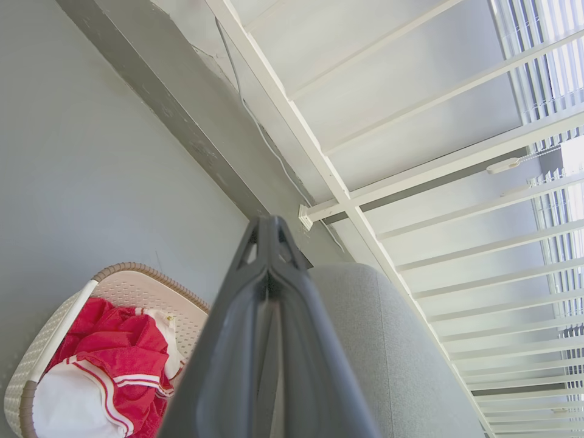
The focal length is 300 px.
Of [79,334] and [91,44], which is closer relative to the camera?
[79,334]

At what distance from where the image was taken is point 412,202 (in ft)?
3.871

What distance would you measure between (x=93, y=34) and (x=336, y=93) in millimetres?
693

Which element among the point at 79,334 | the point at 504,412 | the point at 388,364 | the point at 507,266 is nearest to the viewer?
the point at 79,334

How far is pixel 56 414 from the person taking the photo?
306 mm

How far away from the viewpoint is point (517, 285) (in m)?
1.182

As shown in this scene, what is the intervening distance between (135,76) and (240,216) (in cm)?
44.2

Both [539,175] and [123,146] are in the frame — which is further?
[539,175]

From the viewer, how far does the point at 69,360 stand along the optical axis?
0.337m

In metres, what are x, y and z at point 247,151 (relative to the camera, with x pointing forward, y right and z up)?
(0.870, -0.133, 0.202)

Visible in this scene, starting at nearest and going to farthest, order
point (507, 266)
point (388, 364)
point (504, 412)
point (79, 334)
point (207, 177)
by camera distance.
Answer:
point (79, 334) < point (388, 364) < point (207, 177) < point (507, 266) < point (504, 412)

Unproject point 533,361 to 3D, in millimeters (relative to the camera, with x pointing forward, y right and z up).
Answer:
(1408, 1062, -628)

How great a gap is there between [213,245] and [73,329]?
375 mm

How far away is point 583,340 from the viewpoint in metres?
1.252

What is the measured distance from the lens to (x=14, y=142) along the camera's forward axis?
397mm

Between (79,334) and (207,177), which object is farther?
(207,177)

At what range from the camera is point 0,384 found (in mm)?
305

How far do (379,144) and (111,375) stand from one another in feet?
3.315

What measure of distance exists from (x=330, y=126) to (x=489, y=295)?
900 millimetres

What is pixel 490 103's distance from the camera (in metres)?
0.914

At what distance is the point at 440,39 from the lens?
82.4 centimetres

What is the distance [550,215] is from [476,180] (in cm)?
23.1

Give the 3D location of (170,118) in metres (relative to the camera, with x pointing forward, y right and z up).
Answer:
(0.685, -0.294, 0.244)
